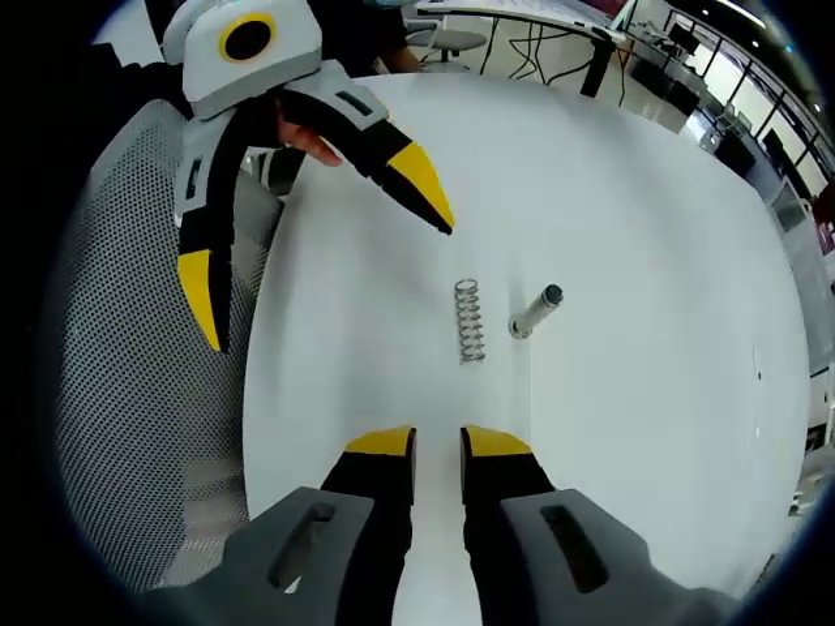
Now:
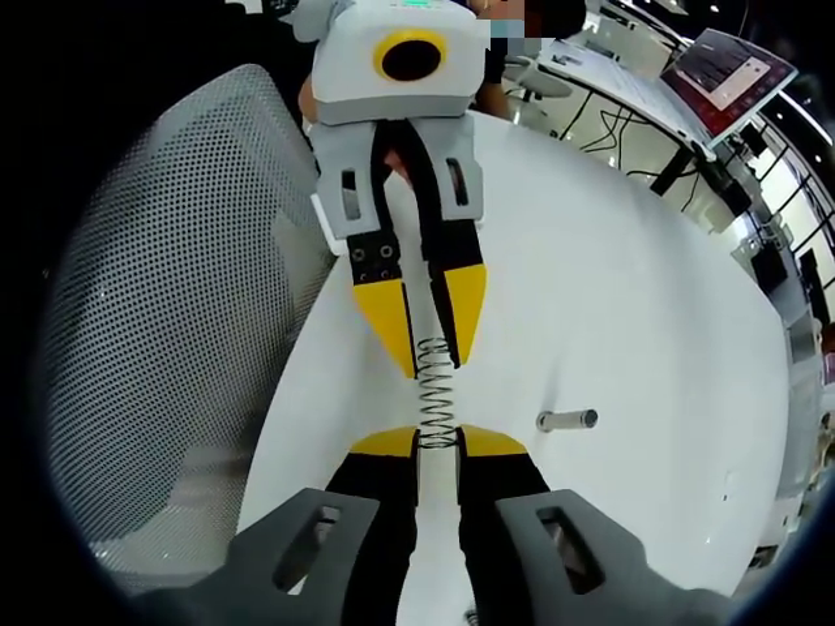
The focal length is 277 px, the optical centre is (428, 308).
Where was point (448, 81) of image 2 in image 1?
[290, 37]
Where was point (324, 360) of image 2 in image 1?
[279, 332]
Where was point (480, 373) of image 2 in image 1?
[433, 294]
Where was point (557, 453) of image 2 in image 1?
[548, 357]
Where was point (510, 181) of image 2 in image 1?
[423, 119]
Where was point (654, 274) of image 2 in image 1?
[600, 162]
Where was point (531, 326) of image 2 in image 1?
[475, 235]
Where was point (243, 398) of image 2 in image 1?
[223, 399]
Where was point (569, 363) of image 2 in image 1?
[529, 260]
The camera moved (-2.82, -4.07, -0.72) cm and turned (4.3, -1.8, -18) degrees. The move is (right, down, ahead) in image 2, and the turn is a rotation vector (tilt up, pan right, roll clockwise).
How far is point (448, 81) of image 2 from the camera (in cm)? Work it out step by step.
In image 1: (290, 37)
Lens distortion: too large to triangulate
Depth ≈ 8.4 cm
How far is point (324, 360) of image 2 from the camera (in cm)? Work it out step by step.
In image 1: (279, 332)
Lens distortion: too large to triangulate
Depth ≈ 19.0 cm
